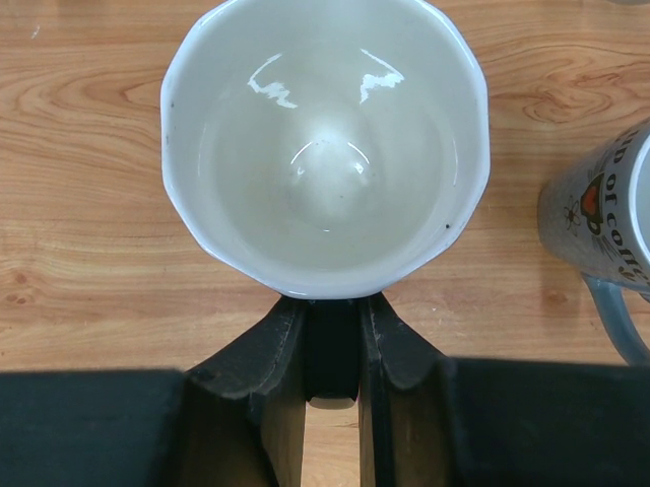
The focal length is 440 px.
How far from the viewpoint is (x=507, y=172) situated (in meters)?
0.222

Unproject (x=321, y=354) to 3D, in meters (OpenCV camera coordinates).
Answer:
(-0.001, 0.030, 0.117)

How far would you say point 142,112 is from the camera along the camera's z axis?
0.741 ft

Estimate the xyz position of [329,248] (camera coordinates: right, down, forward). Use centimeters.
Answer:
(0.1, 0.1, 12.4)

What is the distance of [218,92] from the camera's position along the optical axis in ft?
0.386

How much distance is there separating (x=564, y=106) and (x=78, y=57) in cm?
25.4

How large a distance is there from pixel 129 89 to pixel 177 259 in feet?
0.301

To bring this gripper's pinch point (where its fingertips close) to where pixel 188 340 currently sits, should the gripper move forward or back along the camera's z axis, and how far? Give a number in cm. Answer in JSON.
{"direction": "forward", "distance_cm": 7.3}

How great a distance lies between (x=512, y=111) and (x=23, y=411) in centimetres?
23.9

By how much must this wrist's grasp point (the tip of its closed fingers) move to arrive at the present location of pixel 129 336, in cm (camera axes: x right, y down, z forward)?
(-9.6, 3.0, 7.4)

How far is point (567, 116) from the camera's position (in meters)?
0.222

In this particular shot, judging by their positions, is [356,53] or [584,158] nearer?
[356,53]

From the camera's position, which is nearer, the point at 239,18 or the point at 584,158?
the point at 239,18

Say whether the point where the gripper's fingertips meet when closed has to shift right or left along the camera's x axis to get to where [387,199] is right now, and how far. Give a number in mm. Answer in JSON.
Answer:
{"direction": "right", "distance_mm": 22}

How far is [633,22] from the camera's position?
0.223 meters

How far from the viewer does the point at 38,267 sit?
225mm

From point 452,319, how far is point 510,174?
0.080 metres

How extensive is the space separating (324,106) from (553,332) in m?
0.171

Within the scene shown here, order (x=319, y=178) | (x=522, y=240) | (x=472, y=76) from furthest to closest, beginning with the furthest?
1. (x=522, y=240)
2. (x=319, y=178)
3. (x=472, y=76)

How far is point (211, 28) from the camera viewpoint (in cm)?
11.0

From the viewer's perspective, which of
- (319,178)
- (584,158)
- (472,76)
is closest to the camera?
(472,76)

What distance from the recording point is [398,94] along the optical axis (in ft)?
0.395

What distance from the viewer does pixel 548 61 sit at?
22.3 centimetres

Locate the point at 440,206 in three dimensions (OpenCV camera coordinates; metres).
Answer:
(0.030, -0.010, 0.113)

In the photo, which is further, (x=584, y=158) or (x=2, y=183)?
(x=2, y=183)

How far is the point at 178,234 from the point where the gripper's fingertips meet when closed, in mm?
106

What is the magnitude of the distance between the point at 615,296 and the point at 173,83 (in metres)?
0.198
